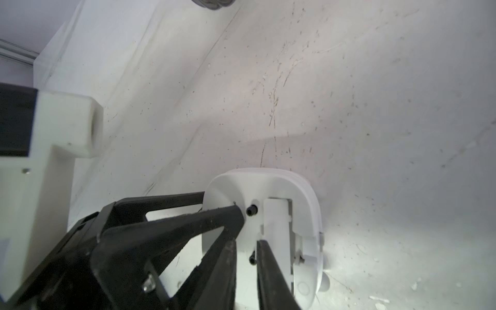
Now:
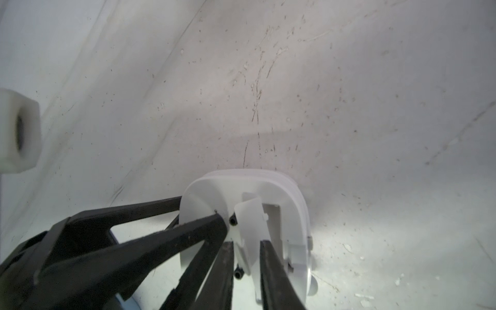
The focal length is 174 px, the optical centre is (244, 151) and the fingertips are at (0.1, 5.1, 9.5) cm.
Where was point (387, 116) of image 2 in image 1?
[399, 120]
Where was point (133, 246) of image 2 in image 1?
[167, 222]
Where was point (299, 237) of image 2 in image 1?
[310, 231]
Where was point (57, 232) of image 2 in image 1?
[108, 211]
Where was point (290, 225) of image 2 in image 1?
[302, 219]
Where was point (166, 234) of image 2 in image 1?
[193, 216]
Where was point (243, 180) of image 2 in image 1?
[260, 176]
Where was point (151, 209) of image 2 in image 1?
[179, 200]
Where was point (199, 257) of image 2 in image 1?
[219, 241]
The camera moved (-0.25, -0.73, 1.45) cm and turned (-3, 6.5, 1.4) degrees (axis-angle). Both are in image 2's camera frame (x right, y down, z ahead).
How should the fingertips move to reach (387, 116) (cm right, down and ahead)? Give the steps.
Match in image 1: (399, 120)
Lens distortion: small
Corrected for the turn = (399, 120) rotated by (3, -6.5, -1.4) degrees = (367, 110)
Shift in x = 367 - 387 = -20 px
Pixels from centre = 367 - 244 = 123 px
Depth = (focal length * move right - pixels from centre * move ahead) / shift = (174 * (-0.25) - 123 * 1.45) / (-20) = (-43.5 - 178.35) / (-20) = -221.85 / (-20) = 11.1 cm
Right of the camera = (x - centre x) * depth / focal length = (387 - 244) * 11.1 / 174 = 9.1 cm
Down from the camera = (y - centre y) * depth / focal length = (116 - 151) * 11.1 / 174 = -2.2 cm
Offset = (right, down, depth) - fingertips = (9.1, -2.2, 11.1) - (0.1, 5.1, 9.5) = (9.0, -7.3, 1.6) cm
If I closed now, would that point be between the fingertips? no
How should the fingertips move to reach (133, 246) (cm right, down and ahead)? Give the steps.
Match in image 1: (167, 222)
Lens distortion: small
Corrected for the turn = (167, 222) rotated by (3, -6.5, -1.4) degrees = (146, 218)
Shift in y = 218 - 246 = -28 px
Pixels from centre = 218 - 151 = 67 px
Depth = (focal length * move down - pixels from centre * move ahead) / shift = (174 * (-0.73) - 67 * 1.45) / (-28) = (-127.02 - 97.15) / (-28) = -224.17 / (-28) = 8.0 cm
Right of the camera ≈ -5.1 cm
Down from the camera ≈ 4.1 cm
Offset = (right, down, depth) - fingertips = (-5.1, 4.1, 8.0) - (0.1, 5.1, 9.5) = (-5.2, -1.0, -1.5) cm
If I closed now, would that point be between the fingertips? no
